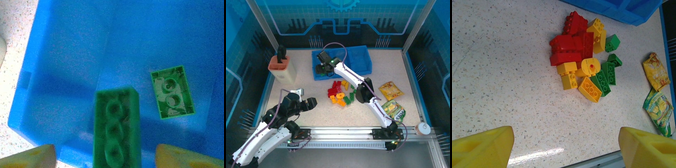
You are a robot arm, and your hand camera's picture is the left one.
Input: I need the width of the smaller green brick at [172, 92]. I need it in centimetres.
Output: 3.3 centimetres, roughly.
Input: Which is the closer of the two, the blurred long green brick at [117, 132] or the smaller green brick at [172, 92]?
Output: The blurred long green brick, by the look of it.
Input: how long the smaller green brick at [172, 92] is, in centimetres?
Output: Somewhere around 4.9 centimetres.
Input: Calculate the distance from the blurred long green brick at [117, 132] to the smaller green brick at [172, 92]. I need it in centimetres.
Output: The distance is about 9.6 centimetres.
